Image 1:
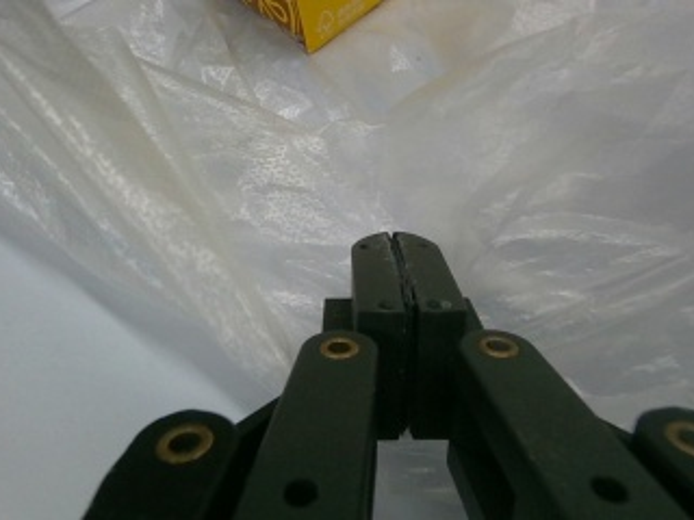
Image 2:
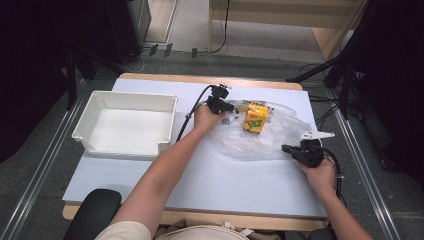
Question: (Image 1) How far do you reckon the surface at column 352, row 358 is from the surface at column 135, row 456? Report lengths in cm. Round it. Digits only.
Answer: 3

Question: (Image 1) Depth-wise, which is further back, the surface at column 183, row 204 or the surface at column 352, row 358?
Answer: surface at column 183, row 204

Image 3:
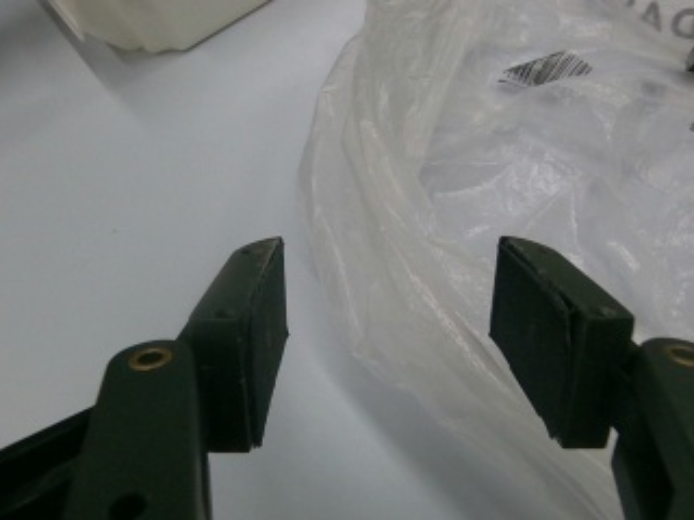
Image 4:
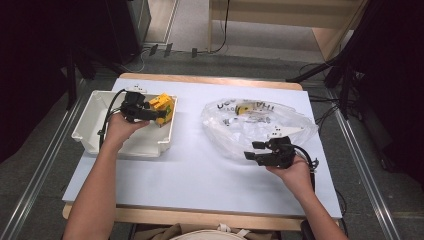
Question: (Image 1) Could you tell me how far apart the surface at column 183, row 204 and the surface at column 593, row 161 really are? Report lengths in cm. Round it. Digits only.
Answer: 12

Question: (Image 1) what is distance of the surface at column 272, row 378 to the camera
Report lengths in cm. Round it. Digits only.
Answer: 9

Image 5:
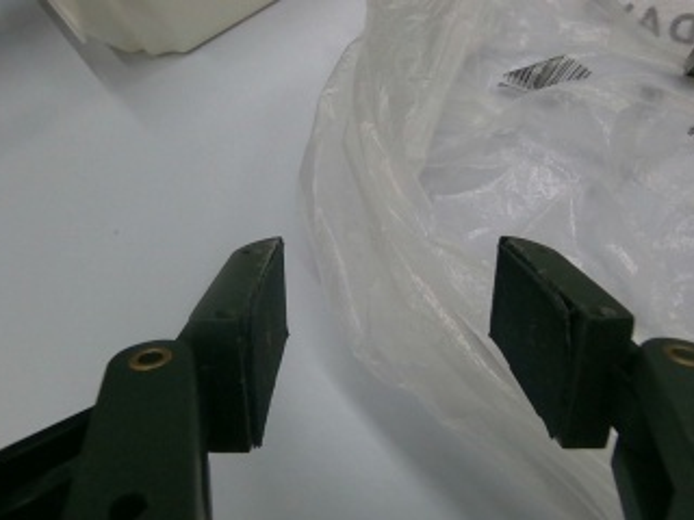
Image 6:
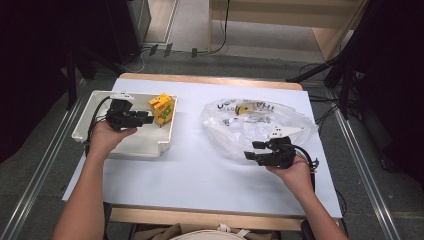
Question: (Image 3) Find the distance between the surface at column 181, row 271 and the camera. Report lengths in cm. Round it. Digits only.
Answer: 21

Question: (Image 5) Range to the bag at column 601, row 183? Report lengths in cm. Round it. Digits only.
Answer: 19

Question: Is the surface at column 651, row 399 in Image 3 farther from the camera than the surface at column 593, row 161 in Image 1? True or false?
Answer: False

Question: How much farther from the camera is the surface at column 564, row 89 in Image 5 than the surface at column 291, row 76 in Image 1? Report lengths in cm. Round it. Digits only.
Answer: 6

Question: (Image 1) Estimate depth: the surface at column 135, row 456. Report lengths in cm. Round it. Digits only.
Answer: 5

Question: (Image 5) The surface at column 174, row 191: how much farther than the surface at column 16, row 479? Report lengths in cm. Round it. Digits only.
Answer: 18

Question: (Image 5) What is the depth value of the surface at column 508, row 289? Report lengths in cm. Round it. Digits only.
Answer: 10

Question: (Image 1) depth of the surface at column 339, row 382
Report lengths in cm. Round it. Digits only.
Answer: 7

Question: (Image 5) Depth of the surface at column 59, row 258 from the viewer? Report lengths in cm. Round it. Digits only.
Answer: 23

